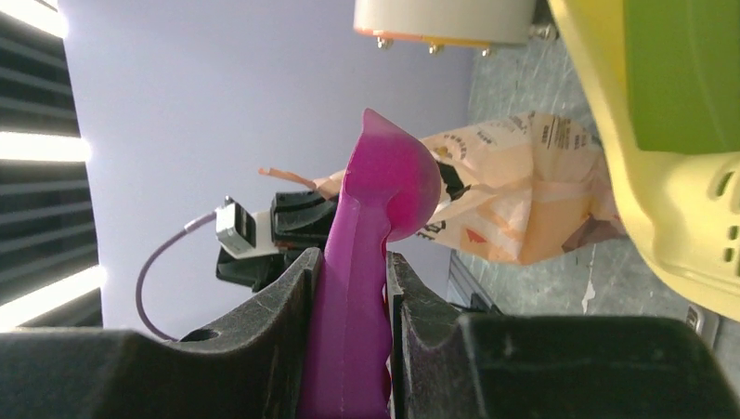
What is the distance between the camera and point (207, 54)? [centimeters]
It's 86.4 centimeters away.
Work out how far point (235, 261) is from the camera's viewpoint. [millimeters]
Maybe 491 millimeters.
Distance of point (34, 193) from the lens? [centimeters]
Point (34, 193) sits about 268.3 centimeters away.
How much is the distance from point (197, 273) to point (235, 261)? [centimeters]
About 57.3 centimeters.
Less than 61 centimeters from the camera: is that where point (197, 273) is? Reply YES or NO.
NO.
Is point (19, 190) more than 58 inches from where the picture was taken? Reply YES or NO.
YES.
